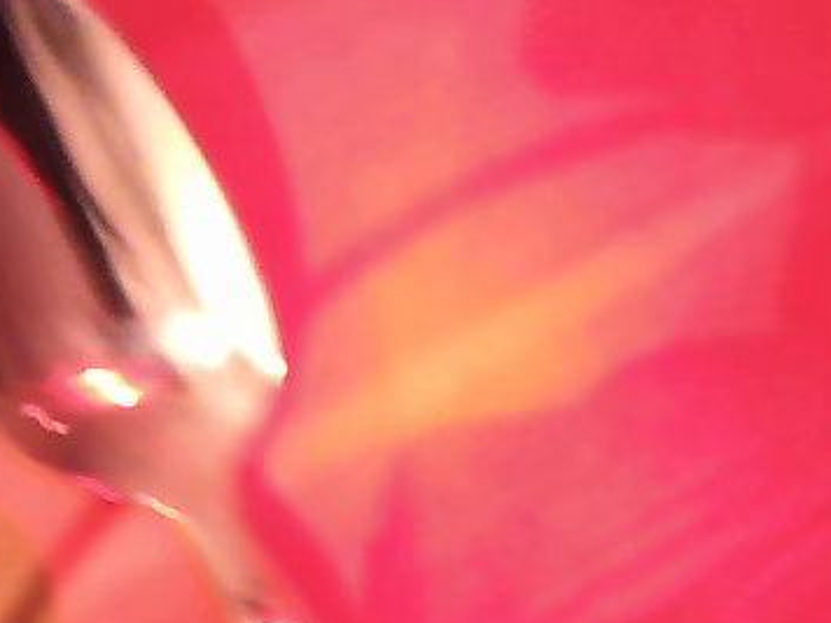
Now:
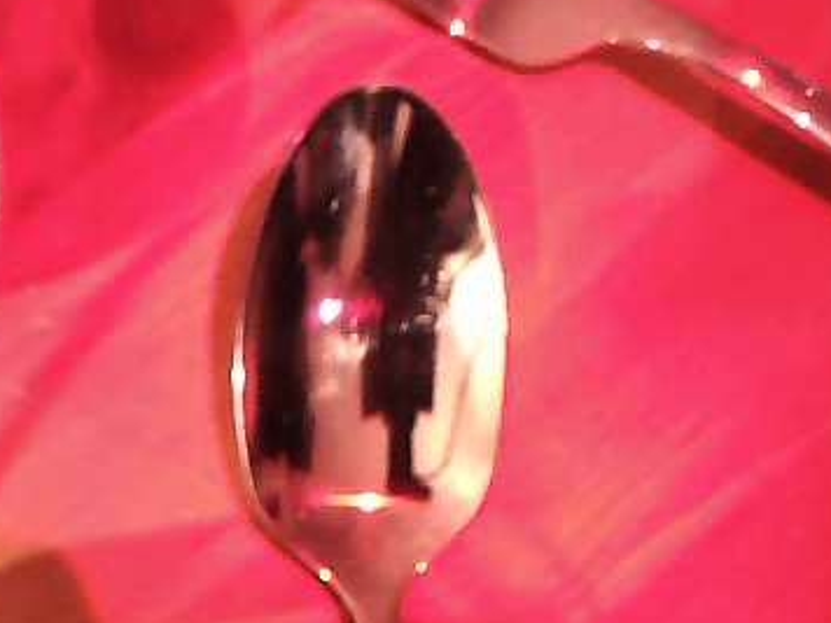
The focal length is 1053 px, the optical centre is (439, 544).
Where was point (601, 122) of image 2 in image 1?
out of view
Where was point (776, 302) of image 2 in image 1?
out of view
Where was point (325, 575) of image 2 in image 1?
moved
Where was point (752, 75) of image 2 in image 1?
out of view
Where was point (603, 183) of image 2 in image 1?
out of view
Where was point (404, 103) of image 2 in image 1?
out of view
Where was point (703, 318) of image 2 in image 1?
out of view
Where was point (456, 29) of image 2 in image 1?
out of view
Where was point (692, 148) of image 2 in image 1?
out of view
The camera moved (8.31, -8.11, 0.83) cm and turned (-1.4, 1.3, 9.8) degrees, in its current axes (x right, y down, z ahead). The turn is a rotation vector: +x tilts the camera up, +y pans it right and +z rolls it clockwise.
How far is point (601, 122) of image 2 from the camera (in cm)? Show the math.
Same point in image 1: out of view, so can't triangulate
Estimated depth ≈ 16.0 cm
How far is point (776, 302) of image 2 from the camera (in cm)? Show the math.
Same point in image 1: out of view, so can't triangulate
Estimated depth ≈ 16.9 cm
